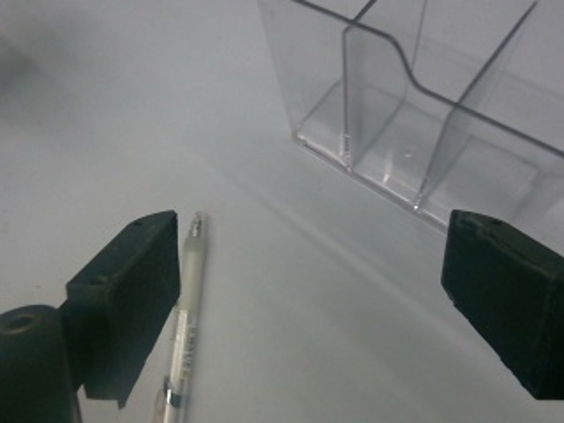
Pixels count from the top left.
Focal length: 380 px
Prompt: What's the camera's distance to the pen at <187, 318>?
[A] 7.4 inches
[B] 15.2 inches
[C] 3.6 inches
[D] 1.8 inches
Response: A

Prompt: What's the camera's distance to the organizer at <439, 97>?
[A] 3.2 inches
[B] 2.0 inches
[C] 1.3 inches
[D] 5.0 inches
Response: D

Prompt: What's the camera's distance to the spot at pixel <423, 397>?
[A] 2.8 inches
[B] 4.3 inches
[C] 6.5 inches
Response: C

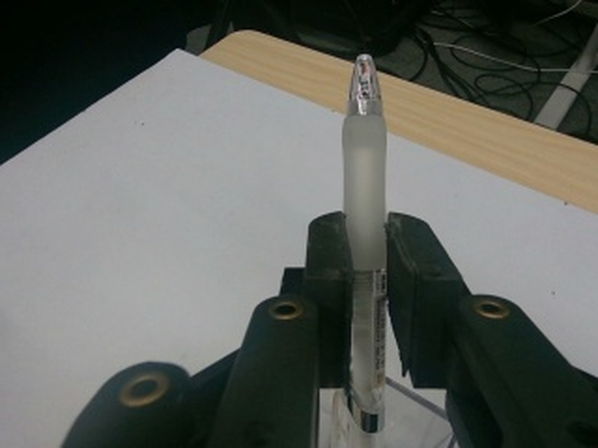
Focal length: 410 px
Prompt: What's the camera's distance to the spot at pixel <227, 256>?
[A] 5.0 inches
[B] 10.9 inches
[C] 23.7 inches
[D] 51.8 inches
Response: B

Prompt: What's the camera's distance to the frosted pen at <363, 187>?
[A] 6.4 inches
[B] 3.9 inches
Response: B

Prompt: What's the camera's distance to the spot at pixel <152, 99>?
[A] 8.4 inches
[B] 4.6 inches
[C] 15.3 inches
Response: C

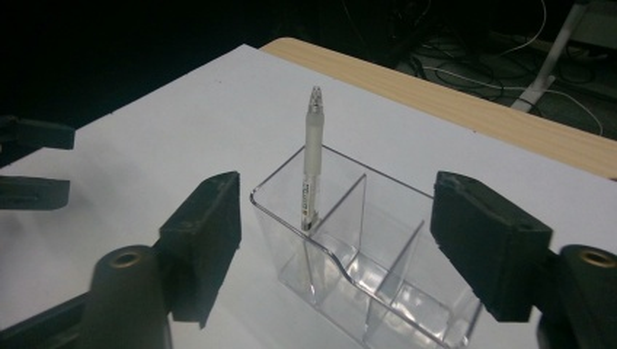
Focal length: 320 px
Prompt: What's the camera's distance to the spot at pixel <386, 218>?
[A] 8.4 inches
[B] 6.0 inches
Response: A

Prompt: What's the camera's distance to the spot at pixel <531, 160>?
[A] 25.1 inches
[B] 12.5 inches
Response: B

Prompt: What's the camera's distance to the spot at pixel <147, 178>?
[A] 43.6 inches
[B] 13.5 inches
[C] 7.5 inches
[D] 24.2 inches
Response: B

